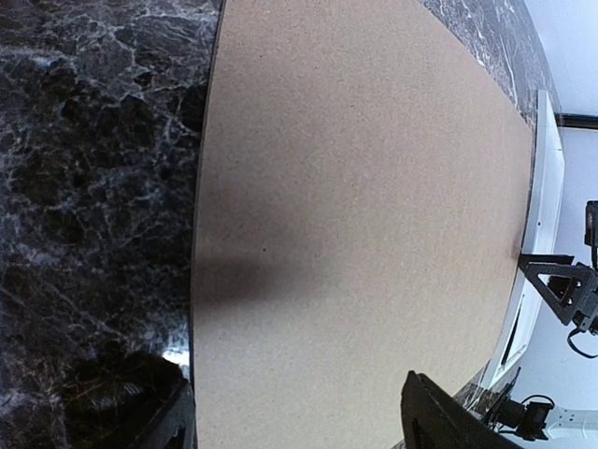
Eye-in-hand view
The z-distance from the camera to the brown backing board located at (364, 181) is 12.8 cm.
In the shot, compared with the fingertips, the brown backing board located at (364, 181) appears higher.
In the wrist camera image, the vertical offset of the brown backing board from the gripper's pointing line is 5.1 cm up.
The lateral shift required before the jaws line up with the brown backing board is 2.7 cm to the right.
